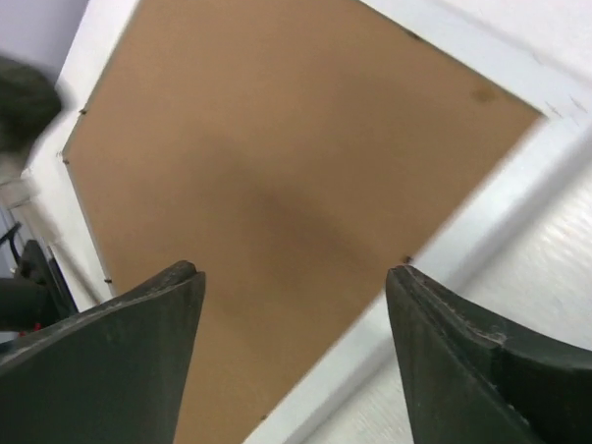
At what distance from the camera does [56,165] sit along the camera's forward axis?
1.718 feet

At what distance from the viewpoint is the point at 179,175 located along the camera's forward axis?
0.36 metres

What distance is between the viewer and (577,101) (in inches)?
7.13

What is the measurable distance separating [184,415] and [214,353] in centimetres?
5.4

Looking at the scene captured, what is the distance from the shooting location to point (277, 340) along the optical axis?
0.26 metres

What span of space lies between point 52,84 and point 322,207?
0.17 metres

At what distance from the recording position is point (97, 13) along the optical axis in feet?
1.91

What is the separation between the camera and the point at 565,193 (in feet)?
0.64

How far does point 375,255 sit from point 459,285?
45 millimetres

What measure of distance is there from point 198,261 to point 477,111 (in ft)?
0.71

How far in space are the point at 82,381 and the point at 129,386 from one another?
0.02 metres

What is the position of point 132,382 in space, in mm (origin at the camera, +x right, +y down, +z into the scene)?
(-35, 35, 92)

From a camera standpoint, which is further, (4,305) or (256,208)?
(4,305)

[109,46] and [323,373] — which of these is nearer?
[323,373]

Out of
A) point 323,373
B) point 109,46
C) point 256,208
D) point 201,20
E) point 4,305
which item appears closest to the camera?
point 323,373

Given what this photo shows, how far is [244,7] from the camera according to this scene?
34.8 centimetres

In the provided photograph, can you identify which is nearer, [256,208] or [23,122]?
[23,122]

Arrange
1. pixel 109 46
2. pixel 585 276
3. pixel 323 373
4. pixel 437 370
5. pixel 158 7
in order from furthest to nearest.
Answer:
1. pixel 109 46
2. pixel 158 7
3. pixel 323 373
4. pixel 585 276
5. pixel 437 370

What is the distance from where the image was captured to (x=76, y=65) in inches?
23.47

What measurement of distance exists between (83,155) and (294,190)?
314 mm

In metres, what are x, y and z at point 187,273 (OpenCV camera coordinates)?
(-0.034, 0.016, 0.136)

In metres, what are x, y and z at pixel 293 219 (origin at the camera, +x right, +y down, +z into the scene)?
(-0.002, -0.002, 0.272)

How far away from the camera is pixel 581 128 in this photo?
0.18 m
